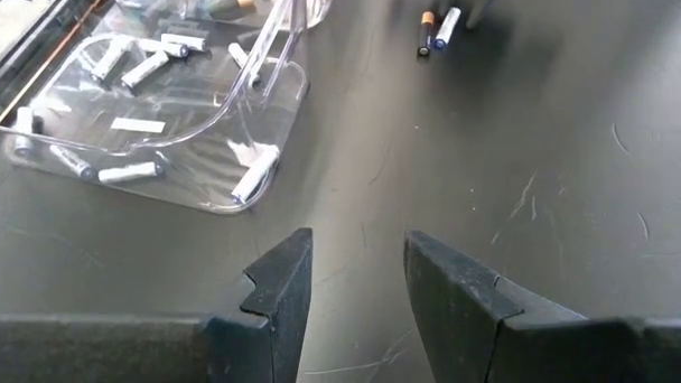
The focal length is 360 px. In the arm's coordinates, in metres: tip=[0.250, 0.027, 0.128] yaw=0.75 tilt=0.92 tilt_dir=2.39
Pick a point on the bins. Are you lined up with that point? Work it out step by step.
Bins: pixel (188, 103)
Spot straight below the gripper: (362, 331)
Offset right in the image ≈ -0.136 m
Offset up in the image ≈ 0.180 m
Image right, in the arm's axes = (cos(yaw), sin(yaw)) = (cos(0.75), sin(0.75)) = (0.732, 0.682)
Image up, in the arm's axes = (-sin(yaw), cos(yaw)) = (-0.682, 0.732)
Move = offset right × image right + offset up × image up = -0.136 × (0.732, 0.682) + 0.180 × (-0.682, 0.732) = (-0.222, 0.039) m
New position = tip + move = (0.250, 0.027) + (-0.222, 0.039) = (0.028, 0.066) m
Length of the move = √((-0.222)² + 0.039²) = 0.225 m
Lined up (within 0.02 m)? 0.225 ≥ 0.02, so no
